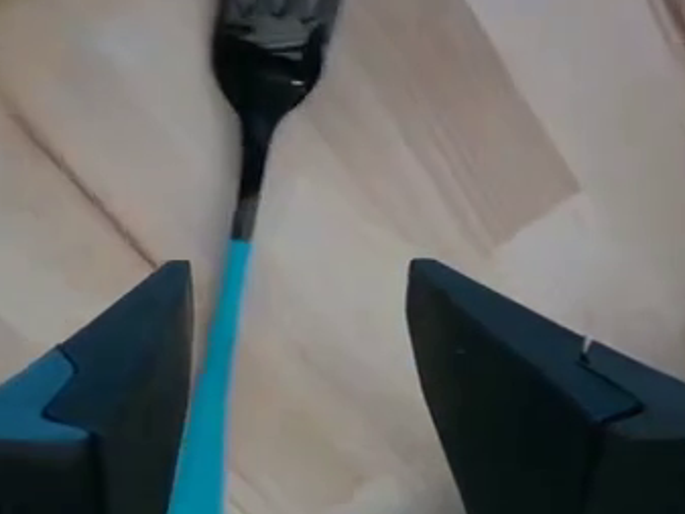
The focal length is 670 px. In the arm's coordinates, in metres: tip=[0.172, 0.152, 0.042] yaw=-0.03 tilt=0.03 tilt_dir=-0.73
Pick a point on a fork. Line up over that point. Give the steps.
Fork: at (257, 88)
Spot straight below the gripper: (290, 174)
Gap right in the picture ~ -0.008 m
Gap up in the picture ~ 0.022 m
Picture right, in the arm's axes = (cos(yaw), sin(yaw)) = (cos(-0.03), sin(-0.03)) = (1.000, -0.030)
Picture up, in the arm's axes = (-sin(yaw), cos(yaw)) = (0.030, 1.000)
Move = gap right * picture right + gap up * picture up = -0.008 * (1.000, -0.030) + 0.022 * (0.030, 1.000) = (-0.007, 0.022) m
Target = tip + move = (0.172, 0.152) + (-0.007, 0.022) = (0.165, 0.174) m
Distance to move = sqrt((-0.007)**2 + 0.022**2) = 0.023 m
Lined up before moving (within 0.02 m)? 0.023 >= 0.02, so no
